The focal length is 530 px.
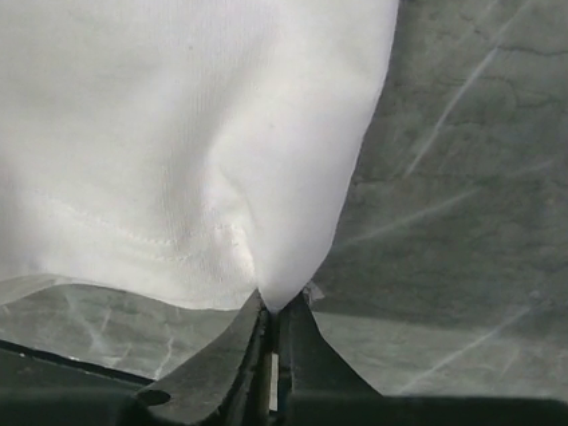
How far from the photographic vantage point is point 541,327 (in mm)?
135

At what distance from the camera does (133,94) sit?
0.121 m

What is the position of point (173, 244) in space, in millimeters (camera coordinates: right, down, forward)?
(-31, 9, 150)

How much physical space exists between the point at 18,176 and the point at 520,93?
0.430 feet

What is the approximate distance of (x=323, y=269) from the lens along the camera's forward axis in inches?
5.54

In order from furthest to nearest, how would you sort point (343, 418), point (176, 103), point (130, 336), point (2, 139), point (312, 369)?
1. point (130, 336)
2. point (2, 139)
3. point (176, 103)
4. point (312, 369)
5. point (343, 418)

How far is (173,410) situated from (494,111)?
79 mm

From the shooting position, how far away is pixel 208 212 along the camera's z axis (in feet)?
0.463

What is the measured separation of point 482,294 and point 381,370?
4.7cm

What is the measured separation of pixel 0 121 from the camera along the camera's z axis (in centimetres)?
13.8

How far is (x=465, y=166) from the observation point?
11.0cm

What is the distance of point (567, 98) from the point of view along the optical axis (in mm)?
96

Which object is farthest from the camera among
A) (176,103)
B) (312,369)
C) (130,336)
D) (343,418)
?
(130,336)

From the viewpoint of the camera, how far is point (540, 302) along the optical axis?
0.424 feet

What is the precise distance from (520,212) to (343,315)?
59 millimetres

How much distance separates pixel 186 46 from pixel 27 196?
0.254 feet

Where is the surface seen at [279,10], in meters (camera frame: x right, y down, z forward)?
(-0.001, -0.038, 0.101)

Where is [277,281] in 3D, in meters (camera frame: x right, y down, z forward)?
(-0.002, 0.019, 0.142)

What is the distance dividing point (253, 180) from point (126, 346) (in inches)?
3.88

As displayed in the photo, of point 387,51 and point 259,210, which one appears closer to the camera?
point 387,51

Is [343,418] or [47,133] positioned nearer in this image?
[343,418]

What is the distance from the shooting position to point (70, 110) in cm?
12.8

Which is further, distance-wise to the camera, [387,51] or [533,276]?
[533,276]
